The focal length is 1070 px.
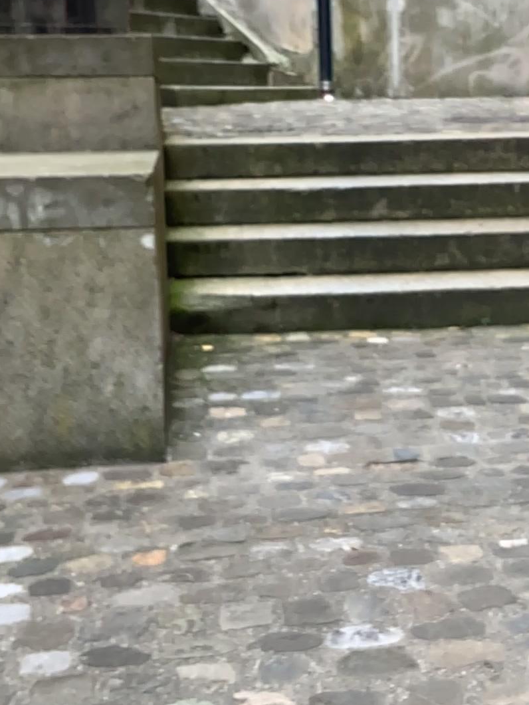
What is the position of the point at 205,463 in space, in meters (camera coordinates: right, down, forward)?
(-0.13, 0.25, 2.48)

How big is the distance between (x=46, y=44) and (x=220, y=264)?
105cm

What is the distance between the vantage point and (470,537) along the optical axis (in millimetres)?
2023

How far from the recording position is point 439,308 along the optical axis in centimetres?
380

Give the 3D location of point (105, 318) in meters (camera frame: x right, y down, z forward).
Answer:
(-0.35, -0.08, 2.43)

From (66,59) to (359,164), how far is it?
1583mm

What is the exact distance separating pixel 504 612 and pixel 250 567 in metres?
0.46

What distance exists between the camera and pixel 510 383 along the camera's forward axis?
119 inches

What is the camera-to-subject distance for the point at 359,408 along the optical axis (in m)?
2.84

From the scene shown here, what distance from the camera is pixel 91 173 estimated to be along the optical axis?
235 cm

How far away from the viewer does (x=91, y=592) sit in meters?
1.86

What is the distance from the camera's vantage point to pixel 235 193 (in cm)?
426

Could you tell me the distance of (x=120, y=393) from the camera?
2.47m

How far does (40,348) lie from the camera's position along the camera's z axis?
95.4 inches

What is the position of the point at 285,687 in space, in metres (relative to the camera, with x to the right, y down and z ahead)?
(0.03, 0.47, 1.55)
